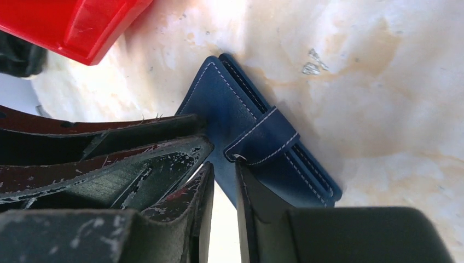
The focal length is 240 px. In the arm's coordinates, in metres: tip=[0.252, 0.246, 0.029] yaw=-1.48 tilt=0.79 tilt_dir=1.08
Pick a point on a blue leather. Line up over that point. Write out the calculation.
Blue leather: at (251, 133)
Spot straight below the gripper: (233, 160)
Offset right in the image ≈ 0.017 m
Offset up in the image ≈ 0.028 m
Image right, in the arm's axes = (cos(yaw), sin(yaw)) = (cos(-1.48), sin(-1.48)) = (0.091, -0.996)
Image up, in the arm's axes = (-sin(yaw), cos(yaw)) = (0.996, 0.091)
Move = offset right * image right + offset up * image up = 0.017 * (0.091, -0.996) + 0.028 * (0.996, 0.091) = (0.029, -0.014) m
Goal = tip + move = (0.252, 0.246) + (0.029, -0.014) = (0.281, 0.232) m
Distance to move = sqrt(0.029^2 + (-0.014)^2) = 0.032 m
Lined up already (within 0.02 m)? 0.032 >= 0.02, so no
